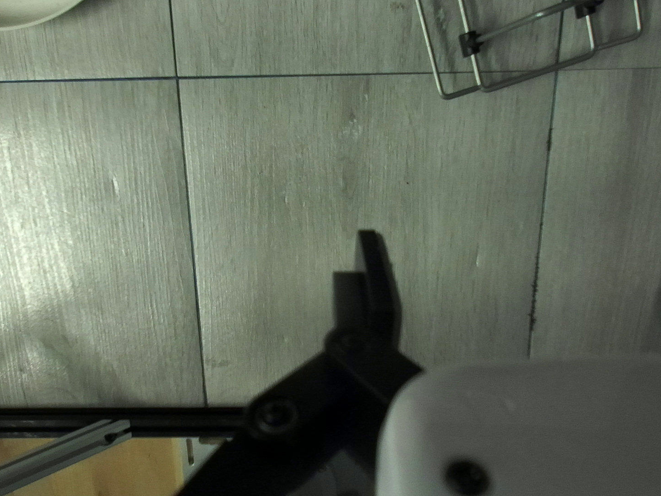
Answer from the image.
So how far away from us is the spot at (481, 412) in this picture, in inches? Number only.
3.0
So how far away from us is the spot at (506, 275) in this picture, in inches? Number only.
17.7
So how far away from us is the spot at (484, 207) in this picture, in inches? Number only.
17.0
So how far away from us is the spot at (645, 416) in this picture, in inches? Number only.
2.9
So how far away from us is the spot at (163, 445) in this picture, in inches? Number only.
19.7
